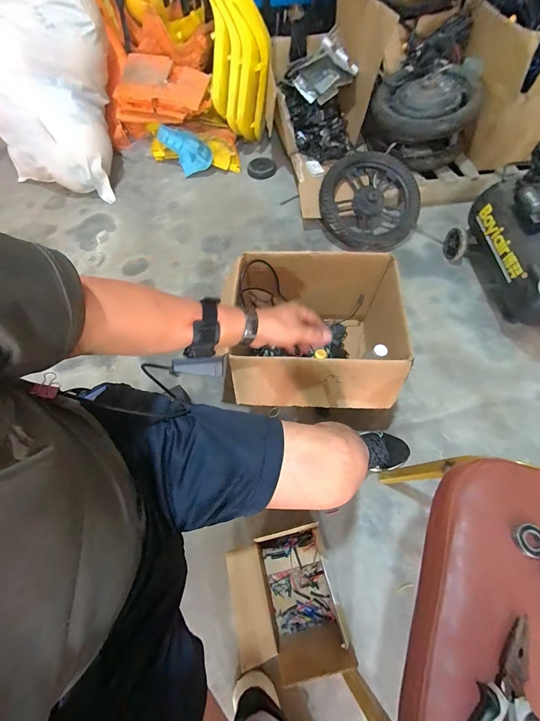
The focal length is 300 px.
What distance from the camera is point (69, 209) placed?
1347 mm

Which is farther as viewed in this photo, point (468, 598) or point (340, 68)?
point (340, 68)

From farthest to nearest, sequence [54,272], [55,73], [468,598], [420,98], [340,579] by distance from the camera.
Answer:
[55,73] > [420,98] > [340,579] > [468,598] > [54,272]

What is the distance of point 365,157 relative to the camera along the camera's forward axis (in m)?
1.163

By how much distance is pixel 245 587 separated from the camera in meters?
0.618

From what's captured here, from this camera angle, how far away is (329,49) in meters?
1.152

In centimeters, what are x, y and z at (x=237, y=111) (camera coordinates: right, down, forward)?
(-13.9, -106.3, 128.7)

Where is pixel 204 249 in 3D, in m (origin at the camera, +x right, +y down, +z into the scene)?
(-0.272, -0.457, 1.241)

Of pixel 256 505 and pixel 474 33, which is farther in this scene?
pixel 474 33

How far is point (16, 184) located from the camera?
4.702ft

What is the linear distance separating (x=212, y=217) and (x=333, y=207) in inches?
21.69

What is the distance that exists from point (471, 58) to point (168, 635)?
1.839m

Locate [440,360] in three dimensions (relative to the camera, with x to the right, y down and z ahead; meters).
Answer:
(0.517, 0.001, 0.915)

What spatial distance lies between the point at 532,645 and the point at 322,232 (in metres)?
1.166

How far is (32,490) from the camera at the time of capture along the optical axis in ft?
0.615

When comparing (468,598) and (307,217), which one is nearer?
(468,598)

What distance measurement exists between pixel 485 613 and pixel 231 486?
0.309 m

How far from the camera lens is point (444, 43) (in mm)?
1124

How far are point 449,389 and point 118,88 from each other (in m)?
1.752

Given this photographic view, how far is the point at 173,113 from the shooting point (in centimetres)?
130.3

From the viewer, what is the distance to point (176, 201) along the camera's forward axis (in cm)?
137.7

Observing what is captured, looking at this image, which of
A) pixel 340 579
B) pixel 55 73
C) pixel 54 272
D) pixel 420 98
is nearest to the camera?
pixel 54 272

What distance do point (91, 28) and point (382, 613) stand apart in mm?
2077
